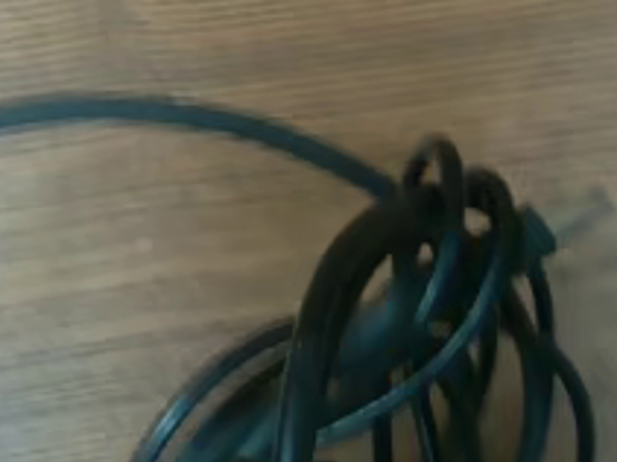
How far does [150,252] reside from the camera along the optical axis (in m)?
0.21

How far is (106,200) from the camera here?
8.11 inches

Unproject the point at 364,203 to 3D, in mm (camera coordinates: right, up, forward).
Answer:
(12, 6, 211)

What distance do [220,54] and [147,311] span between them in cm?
5.9

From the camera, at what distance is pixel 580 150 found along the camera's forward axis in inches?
8.49

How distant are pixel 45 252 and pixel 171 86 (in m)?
0.04

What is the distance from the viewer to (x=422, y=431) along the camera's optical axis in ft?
0.66

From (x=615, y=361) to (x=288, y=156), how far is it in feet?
0.28

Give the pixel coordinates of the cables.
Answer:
(445,334)

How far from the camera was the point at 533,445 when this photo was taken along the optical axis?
210 millimetres

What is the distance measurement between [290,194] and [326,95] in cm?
2.4

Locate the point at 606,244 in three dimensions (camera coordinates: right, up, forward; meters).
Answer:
(0.067, -0.003, 0.215)

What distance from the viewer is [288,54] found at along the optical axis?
21.1cm

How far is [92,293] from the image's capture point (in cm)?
20.5

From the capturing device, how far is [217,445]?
0.20 metres
